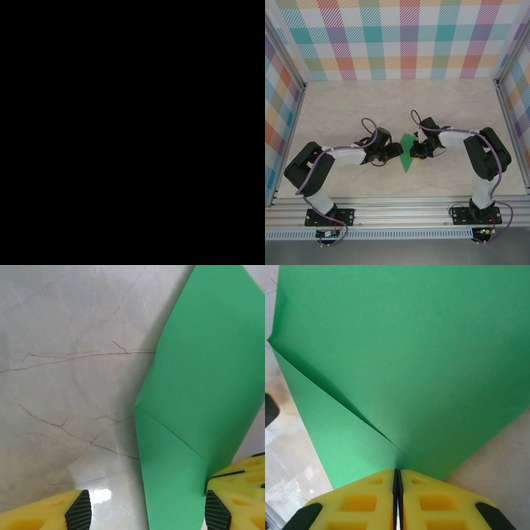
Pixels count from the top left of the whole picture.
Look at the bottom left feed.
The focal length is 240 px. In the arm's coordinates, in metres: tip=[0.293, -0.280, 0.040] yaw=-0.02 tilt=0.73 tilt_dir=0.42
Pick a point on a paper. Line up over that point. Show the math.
Paper: at (217, 365)
Where the gripper would land: (117, 482)
Gap right in the picture ≈ 0.063 m
Gap up in the picture ≈ 0.052 m
Picture right, in the arm's axes = (cos(yaw), sin(yaw)) = (cos(-0.02), sin(-0.02)) = (1.000, -0.020)
Picture up, in the arm's axes = (-sin(yaw), cos(yaw)) = (0.020, 1.000)
Move = gap right * picture right + gap up * picture up = 0.063 * (1.000, -0.020) + 0.052 * (0.020, 1.000) = (0.064, 0.051) m
New position = tip + move = (0.293, -0.280) + (0.064, 0.051) = (0.357, -0.229) m
Length of the move = sqrt(0.064^2 + 0.051^2) = 0.082 m
Lined up already (within 0.02 m)? 0.082 >= 0.02, so no
